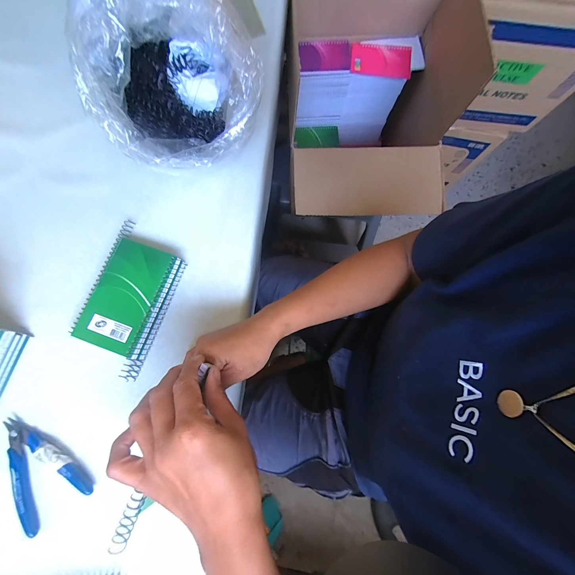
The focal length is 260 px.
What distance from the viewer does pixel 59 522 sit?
0.932 ft

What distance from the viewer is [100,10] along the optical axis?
9.11 inches

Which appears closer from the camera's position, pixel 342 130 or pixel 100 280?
pixel 100 280

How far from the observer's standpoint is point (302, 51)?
568 millimetres

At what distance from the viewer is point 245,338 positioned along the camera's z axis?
26.9 centimetres

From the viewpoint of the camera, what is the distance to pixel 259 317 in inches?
11.31

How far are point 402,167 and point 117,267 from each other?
21.64 inches

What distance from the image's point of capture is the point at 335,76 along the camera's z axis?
566mm

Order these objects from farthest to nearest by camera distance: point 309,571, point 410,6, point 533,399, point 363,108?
point 309,571
point 363,108
point 410,6
point 533,399

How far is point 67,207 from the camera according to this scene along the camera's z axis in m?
0.36

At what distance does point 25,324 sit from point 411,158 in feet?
2.24

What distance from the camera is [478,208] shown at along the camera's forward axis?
25.8 centimetres

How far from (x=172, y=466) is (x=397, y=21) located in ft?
2.82

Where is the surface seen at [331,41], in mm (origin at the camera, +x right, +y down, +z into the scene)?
(98, -547, 580)

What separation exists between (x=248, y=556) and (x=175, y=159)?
0.39 metres

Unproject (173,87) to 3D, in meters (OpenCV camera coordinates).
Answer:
(-0.135, -0.237, 0.308)

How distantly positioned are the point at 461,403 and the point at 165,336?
0.31 meters

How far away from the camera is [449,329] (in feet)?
0.75

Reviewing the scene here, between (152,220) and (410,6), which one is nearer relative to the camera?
(152,220)

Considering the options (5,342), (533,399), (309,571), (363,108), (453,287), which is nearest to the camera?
(533,399)

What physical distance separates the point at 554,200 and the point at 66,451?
0.51 metres

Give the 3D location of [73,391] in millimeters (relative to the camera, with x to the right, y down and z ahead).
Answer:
(-254, 124, 309)

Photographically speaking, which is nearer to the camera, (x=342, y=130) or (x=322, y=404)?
(x=322, y=404)
